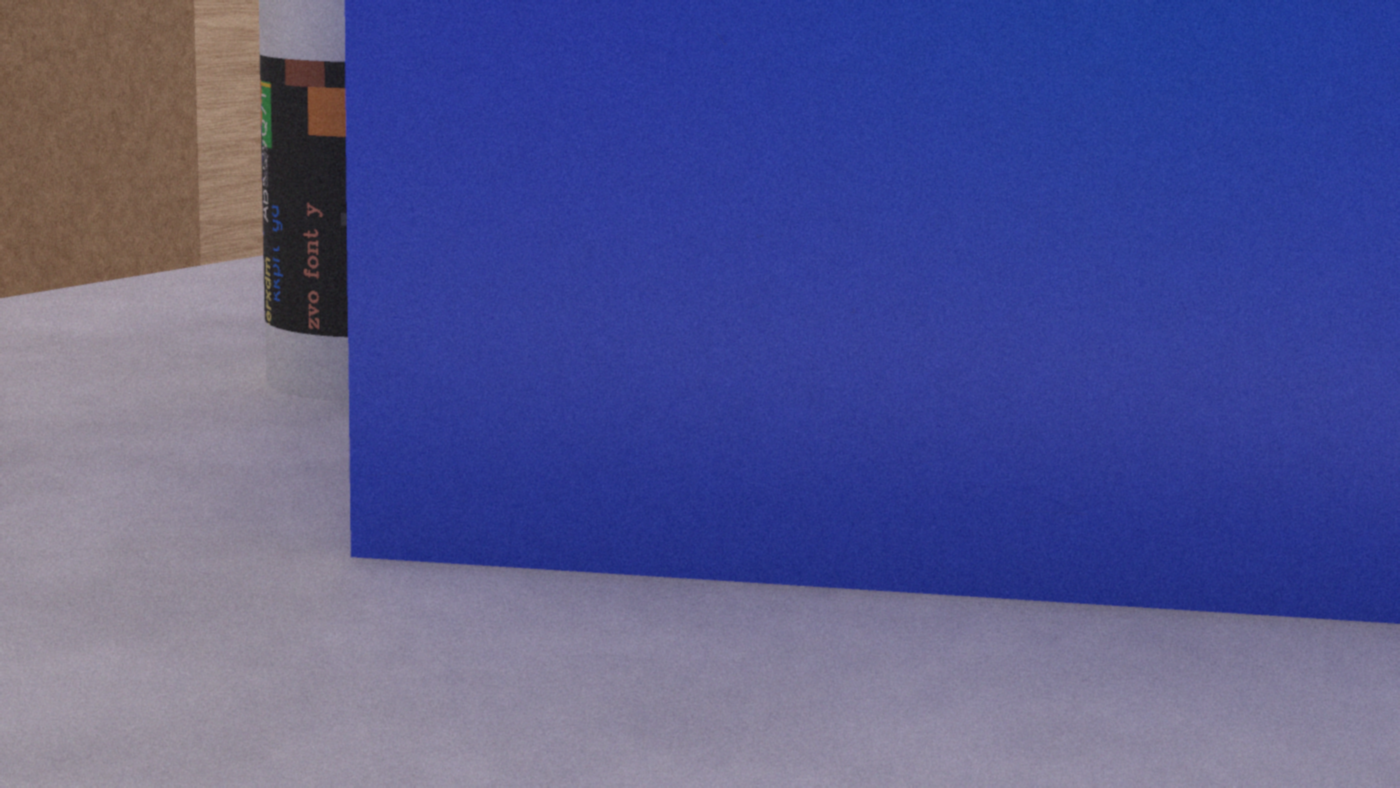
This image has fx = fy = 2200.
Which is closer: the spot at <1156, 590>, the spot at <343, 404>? the spot at <1156, 590>
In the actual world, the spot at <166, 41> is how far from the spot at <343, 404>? approx 210.1 cm
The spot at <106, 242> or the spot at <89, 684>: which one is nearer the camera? Pretty sure it's the spot at <89, 684>.
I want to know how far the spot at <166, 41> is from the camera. Its depth is about 249.4 cm.
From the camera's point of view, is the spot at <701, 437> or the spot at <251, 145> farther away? The spot at <251, 145> is further.
